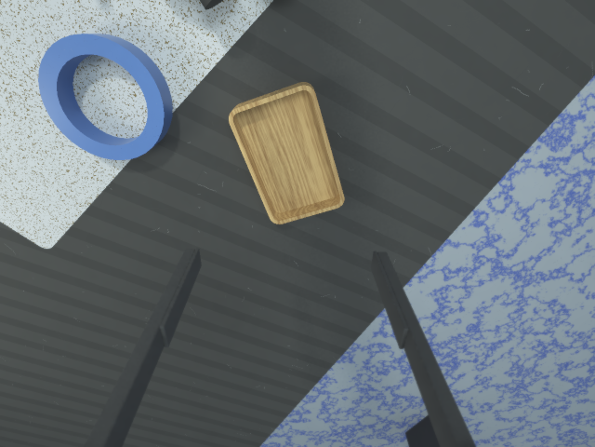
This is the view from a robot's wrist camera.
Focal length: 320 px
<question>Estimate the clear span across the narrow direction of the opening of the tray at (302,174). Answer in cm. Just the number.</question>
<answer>7.4</answer>
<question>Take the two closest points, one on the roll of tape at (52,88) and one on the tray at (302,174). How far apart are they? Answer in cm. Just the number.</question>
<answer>5.7</answer>
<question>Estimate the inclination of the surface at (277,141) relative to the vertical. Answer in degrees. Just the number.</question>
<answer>90</answer>
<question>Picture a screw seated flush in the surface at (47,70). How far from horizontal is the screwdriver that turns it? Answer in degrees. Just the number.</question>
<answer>90</answer>
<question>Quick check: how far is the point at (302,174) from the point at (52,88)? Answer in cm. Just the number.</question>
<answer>23.4</answer>
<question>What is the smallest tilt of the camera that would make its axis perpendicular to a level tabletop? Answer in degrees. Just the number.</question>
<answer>31</answer>
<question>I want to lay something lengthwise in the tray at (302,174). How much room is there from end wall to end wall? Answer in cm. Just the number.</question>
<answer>11.8</answer>
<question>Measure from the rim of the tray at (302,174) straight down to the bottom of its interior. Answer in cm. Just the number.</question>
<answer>1.8</answer>
